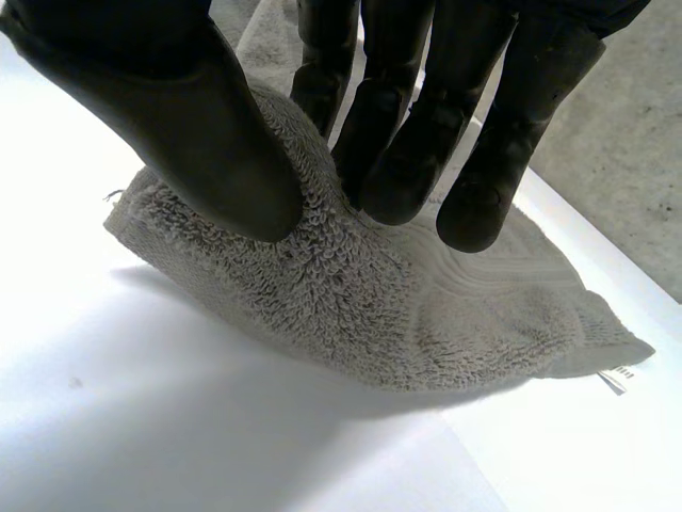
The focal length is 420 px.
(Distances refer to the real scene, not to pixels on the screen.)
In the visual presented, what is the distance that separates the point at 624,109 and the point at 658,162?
85 mm

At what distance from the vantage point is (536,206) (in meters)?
0.548

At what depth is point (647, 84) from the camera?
55.1 centimetres

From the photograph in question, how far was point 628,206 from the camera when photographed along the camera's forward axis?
22.77 inches

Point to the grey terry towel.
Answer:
(458,309)

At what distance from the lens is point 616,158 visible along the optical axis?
58.3 cm

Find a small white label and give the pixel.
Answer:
(617, 376)

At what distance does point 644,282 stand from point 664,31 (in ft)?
1.060

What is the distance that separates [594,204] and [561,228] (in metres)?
0.124

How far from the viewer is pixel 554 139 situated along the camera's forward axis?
0.636 metres

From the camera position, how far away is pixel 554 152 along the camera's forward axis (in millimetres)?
638

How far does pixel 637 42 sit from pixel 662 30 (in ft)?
0.085

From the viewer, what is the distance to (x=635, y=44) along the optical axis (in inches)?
21.91

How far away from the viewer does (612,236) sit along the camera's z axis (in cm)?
59.3

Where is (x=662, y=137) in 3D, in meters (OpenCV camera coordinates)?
(0.427, -0.151, 0.546)

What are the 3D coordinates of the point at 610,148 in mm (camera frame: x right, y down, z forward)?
(385, -146, 587)
